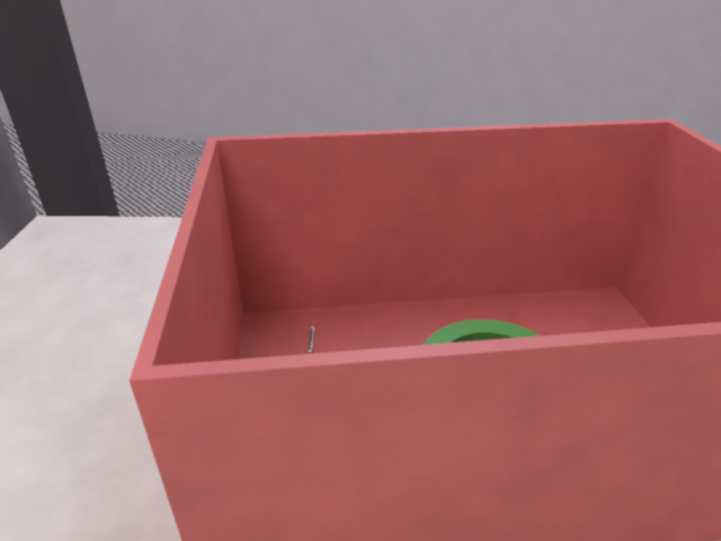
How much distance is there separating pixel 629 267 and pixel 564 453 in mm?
313

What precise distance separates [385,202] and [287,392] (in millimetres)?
269

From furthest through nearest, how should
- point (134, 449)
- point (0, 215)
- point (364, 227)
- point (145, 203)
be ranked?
1. point (145, 203)
2. point (0, 215)
3. point (364, 227)
4. point (134, 449)

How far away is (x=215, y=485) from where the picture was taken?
24.9 cm

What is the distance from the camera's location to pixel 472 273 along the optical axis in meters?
0.516

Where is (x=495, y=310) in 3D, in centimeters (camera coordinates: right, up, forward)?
(12.6, -3.7, 51.4)

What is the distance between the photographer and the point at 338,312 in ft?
1.678

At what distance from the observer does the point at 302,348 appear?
1.543 ft

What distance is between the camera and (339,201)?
45.8 centimetres

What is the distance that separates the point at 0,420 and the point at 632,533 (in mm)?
437

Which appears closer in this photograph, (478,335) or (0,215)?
(478,335)

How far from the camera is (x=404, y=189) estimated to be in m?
0.459

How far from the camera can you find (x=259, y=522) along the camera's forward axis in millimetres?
269

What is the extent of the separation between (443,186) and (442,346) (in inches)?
10.24

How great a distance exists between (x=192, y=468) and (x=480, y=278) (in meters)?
0.346

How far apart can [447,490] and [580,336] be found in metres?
0.104

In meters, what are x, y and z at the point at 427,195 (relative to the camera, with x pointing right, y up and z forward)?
(0.057, 0.063, 0.465)

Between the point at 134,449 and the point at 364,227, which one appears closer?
the point at 134,449

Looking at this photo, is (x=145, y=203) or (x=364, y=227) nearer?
(x=364, y=227)

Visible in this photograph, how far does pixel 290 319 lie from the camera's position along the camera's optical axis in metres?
0.503

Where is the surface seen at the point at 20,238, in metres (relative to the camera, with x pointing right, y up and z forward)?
(-0.390, 0.037, 0.630)

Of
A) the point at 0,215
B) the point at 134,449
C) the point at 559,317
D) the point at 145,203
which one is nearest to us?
the point at 134,449

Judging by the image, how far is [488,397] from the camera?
0.237 meters
